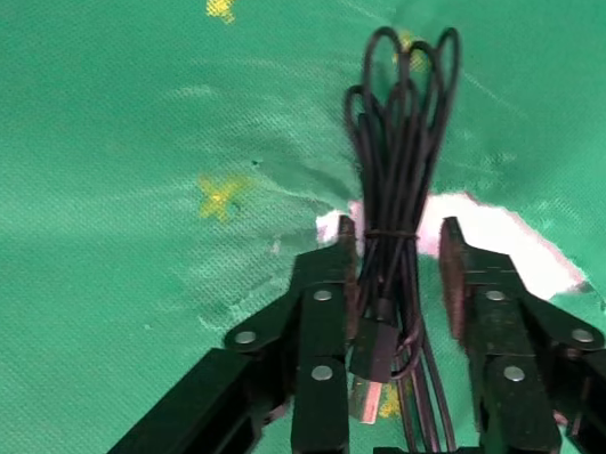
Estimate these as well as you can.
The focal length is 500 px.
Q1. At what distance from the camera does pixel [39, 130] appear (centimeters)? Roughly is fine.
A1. 18 cm

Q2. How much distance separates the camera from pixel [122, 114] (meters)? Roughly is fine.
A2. 0.18 m

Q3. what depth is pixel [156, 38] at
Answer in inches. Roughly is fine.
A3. 7 in

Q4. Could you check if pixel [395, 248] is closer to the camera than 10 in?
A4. Yes

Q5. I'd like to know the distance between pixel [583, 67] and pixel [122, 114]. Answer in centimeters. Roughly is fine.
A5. 18 cm

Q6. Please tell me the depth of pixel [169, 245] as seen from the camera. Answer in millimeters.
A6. 179 mm

